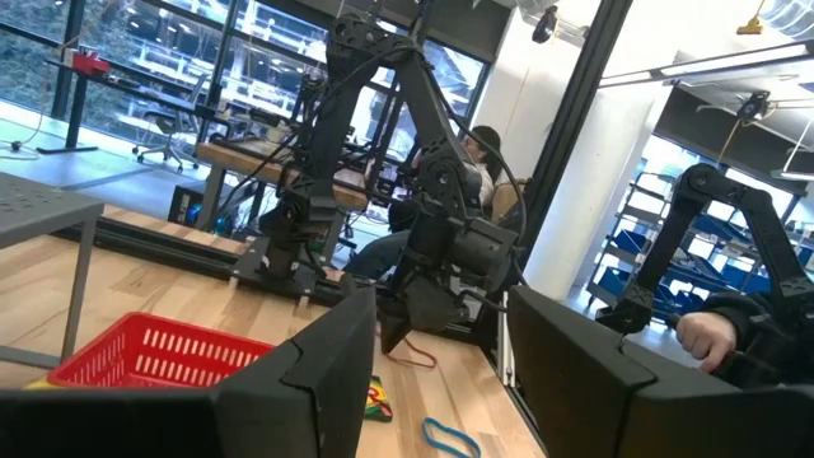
Q1. Move the jaws to point at the red basket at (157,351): how far each way?
A1. 24.3 cm left, 17.5 cm down

Q2. Distance the end effector must still advance to draw even with the red basket?
A2. 21.8 cm

